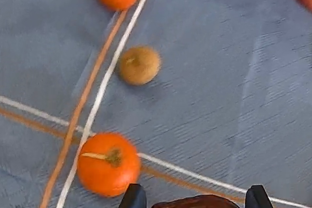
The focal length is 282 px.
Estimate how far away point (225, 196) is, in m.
0.188
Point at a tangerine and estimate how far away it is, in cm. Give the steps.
Location: (109, 169)
Edges: (109, 132), (109, 197)
Apparent size = 197 - 132 = 65 px
True size: about 3.6 cm
Distance from the camera = focal length * true size / apparent size = 282 * 3.6 / 65 = 15.6 cm
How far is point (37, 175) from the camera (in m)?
0.150
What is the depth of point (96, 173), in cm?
14.1
